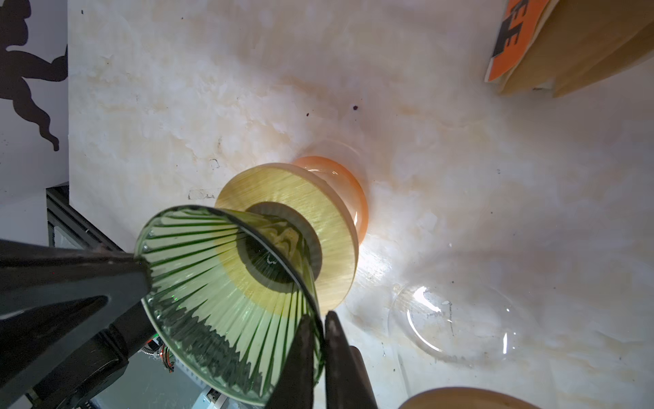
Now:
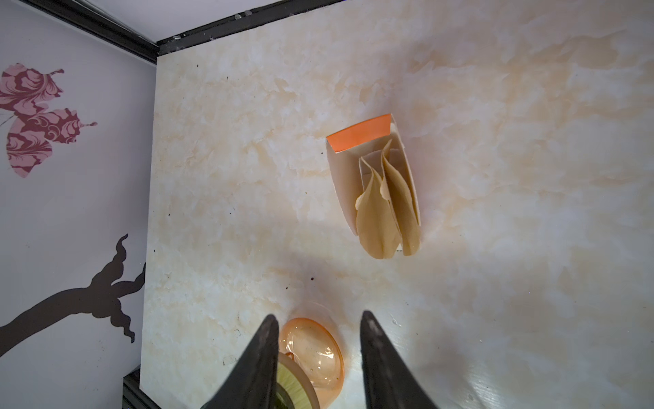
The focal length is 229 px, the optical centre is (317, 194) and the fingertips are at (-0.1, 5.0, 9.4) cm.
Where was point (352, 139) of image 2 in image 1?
out of view
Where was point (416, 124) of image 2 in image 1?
out of view
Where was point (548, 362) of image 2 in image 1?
out of view
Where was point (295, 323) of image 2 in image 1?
[312, 162]
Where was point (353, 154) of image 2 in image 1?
out of view
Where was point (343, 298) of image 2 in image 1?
[396, 145]
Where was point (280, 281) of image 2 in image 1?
[299, 101]
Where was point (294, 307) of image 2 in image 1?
[311, 145]
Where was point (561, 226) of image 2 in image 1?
out of view
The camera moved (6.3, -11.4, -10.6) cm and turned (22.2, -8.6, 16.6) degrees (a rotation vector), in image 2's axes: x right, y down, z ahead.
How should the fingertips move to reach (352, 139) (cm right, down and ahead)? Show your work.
Match in image 1: out of view, so can't triangulate
Depth ≈ 17.9 cm
Right of the camera ≈ 2.7 cm
Down from the camera ≈ -4.0 cm
From the fingertips = (right, down, depth) − fingertips = (2.7, -4.0, 17.9) − (-0.1, 5.0, 9.4) = (2.8, -9.0, 8.5) cm
Between the fingers? no
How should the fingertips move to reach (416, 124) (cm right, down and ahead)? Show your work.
Match in image 1: out of view, so can't triangulate
Depth ≈ 26.2 cm
Right of the camera ≈ 11.3 cm
Down from the camera ≈ -7.5 cm
From the fingertips = (right, down, depth) − fingertips = (11.3, -7.5, 26.2) − (-0.1, 5.0, 9.4) = (11.4, -12.5, 16.8) cm
Between the fingers? no
